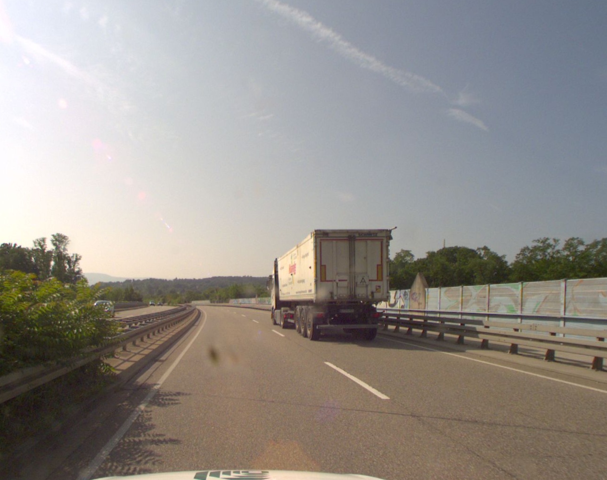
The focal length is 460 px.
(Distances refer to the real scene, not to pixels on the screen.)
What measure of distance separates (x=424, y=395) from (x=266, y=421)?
2894 mm

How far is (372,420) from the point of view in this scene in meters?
5.72

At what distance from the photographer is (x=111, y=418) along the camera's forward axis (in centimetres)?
544

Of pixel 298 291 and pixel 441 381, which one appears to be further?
pixel 298 291

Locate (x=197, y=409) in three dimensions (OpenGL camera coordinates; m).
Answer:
(-1.49, -2.33, -6.00)

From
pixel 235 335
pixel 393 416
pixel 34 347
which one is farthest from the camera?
pixel 235 335

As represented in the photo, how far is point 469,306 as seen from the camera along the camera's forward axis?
20702 mm

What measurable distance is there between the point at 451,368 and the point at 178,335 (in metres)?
11.1

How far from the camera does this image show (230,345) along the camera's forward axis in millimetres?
14827

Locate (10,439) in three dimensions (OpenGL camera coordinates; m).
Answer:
(-3.01, -2.00, -4.06)

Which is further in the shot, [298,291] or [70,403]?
[298,291]

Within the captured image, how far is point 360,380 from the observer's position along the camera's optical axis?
27.9ft

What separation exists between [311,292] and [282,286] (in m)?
7.58

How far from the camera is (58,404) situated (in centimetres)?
537

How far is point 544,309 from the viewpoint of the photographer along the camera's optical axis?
1624 centimetres

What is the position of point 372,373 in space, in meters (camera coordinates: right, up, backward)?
(1.31, -2.66, -9.27)

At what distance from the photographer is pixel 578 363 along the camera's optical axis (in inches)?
435

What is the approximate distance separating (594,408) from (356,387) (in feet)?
10.5

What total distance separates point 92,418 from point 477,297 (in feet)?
57.9

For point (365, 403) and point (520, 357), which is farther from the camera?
point (520, 357)

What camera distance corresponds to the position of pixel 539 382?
863cm

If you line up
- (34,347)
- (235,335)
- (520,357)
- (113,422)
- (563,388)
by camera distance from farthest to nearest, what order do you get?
1. (235,335)
2. (520,357)
3. (563,388)
4. (113,422)
5. (34,347)

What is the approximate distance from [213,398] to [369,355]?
20.8 ft
